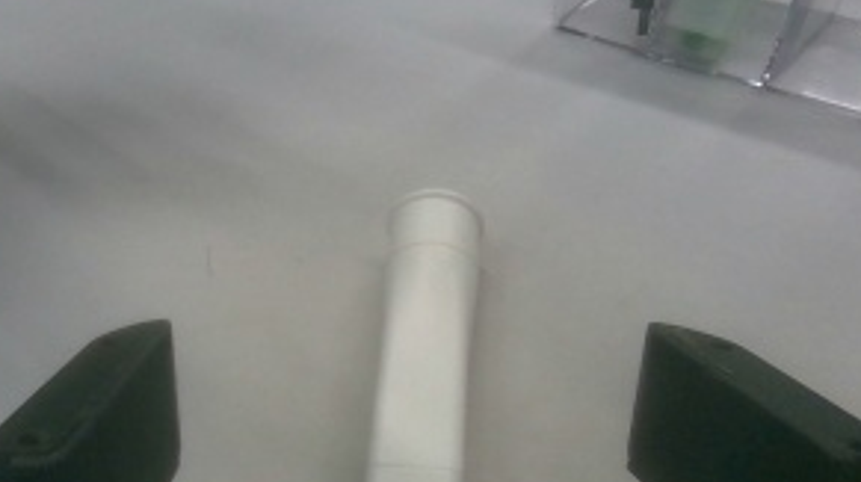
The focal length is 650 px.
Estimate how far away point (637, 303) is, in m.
0.168
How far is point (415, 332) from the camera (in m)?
0.145
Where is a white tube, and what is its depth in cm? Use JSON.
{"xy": [427, 359], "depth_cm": 14.1}
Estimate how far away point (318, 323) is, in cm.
17.9
